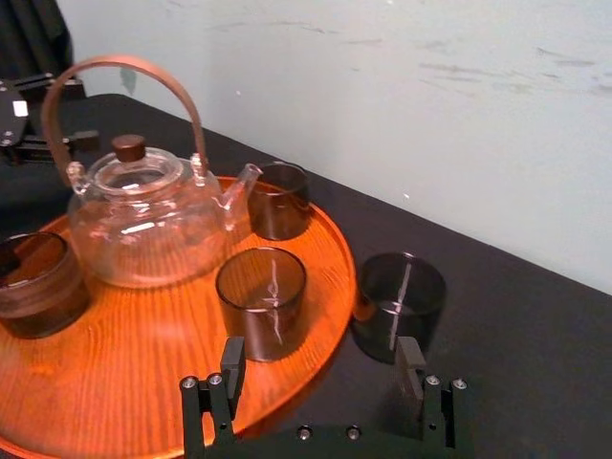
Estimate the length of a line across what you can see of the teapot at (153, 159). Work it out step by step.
Physical span ~ 18.4 cm
Endpoints: (126, 55), (185, 278)
Span in pixels = sqrt((185 - 126)**2 + (278 - 55)**2) = 231 px
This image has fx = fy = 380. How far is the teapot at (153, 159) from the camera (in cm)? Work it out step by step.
Depth = focal length * physical span / span in pixels = 380 * 18.4 / 231 = 30.3 cm
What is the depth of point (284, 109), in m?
0.524
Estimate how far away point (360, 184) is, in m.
0.494
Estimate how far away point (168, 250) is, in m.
0.322
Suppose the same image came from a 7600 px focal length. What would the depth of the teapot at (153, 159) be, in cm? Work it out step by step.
Depth = focal length * physical span / span in pixels = 7600 * 18.4 / 231 = 605.4 cm
